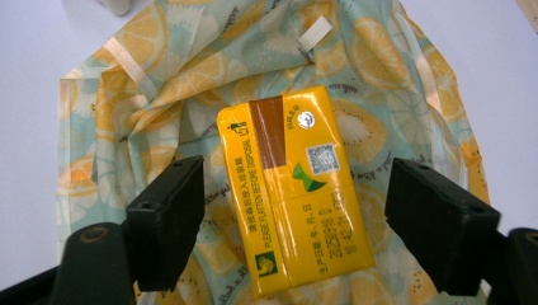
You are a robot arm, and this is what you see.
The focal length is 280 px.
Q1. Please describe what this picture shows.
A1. The picture shows a yellow drink carton with printed text lying on a crumpled fabric with a citrus fruit pattern, on a pale surface, with two black gripper fingers on either side.

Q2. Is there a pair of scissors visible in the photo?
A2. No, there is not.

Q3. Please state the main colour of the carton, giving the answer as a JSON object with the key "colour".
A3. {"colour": "yellow"}

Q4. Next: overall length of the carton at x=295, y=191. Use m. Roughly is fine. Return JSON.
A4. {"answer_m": 0.06}

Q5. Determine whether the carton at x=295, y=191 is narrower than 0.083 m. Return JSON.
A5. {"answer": true}

